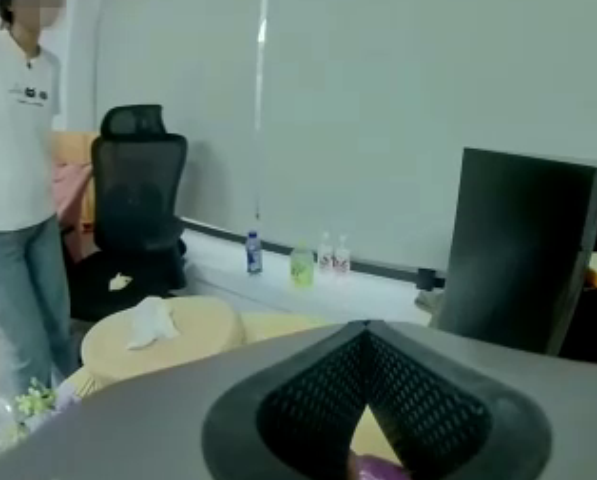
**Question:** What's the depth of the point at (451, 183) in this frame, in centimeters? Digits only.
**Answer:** 96.1

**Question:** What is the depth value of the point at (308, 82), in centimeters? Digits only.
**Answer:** 108.6

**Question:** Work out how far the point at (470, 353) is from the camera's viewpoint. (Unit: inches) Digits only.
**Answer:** 3.0

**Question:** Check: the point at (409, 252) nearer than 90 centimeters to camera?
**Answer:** no

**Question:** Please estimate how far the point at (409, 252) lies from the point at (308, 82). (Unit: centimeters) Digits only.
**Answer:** 83.2

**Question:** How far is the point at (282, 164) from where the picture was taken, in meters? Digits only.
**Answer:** 1.276

